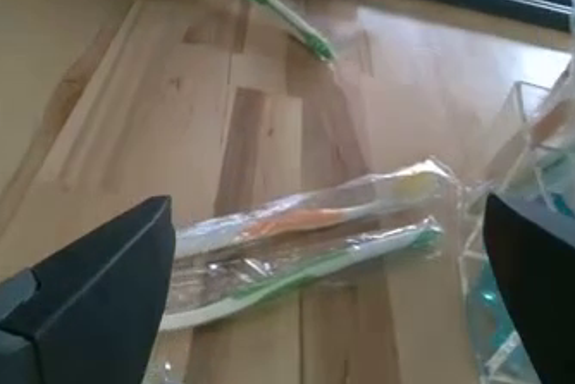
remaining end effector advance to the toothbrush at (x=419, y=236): 15.4 cm
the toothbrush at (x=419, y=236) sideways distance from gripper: right: 5.8 cm
